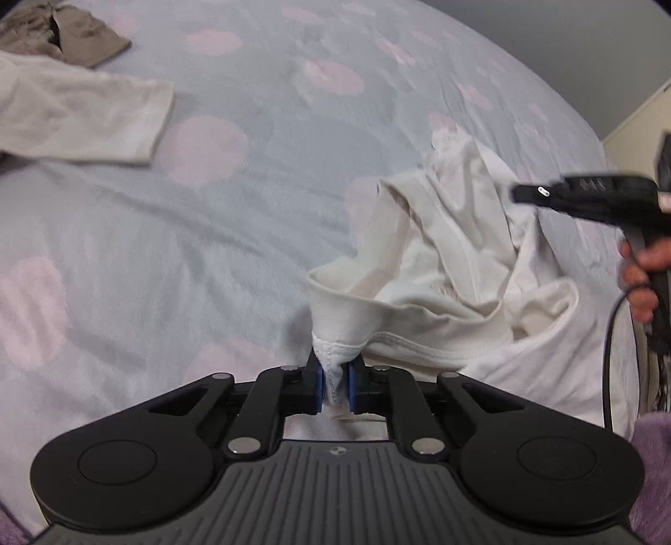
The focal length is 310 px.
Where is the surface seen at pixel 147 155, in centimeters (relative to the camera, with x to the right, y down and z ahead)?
(-13.4, -9.0, 17.9)

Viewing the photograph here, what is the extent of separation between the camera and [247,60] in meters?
0.255

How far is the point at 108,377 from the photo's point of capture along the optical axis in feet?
0.424

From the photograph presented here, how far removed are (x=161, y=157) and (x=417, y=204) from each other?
19.4 cm

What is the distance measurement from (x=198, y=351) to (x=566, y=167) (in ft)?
2.157

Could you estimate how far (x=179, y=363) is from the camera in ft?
0.483

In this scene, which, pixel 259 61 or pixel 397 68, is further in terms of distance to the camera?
pixel 397 68

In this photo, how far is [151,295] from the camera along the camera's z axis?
15.4 centimetres

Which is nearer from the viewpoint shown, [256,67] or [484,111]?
[256,67]

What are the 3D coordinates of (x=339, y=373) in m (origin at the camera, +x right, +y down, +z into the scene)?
(0.001, 0.036, 0.121)

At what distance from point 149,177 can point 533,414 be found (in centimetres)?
23.5

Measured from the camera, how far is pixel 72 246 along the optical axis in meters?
0.142

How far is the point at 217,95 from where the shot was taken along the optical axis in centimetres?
22.4

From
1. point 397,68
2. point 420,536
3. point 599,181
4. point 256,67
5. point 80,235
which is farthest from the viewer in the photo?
point 397,68

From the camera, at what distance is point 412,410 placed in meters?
0.074

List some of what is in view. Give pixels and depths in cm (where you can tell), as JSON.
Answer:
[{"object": "white garment", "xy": [453, 268], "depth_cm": 21.2}, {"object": "cream sleeve", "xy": [84, 121]}, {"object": "brown garment", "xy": [66, 33]}, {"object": "pale blue bedspread", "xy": [260, 210], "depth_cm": 19.8}]

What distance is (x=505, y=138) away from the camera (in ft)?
1.244

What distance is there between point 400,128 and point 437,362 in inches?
9.31
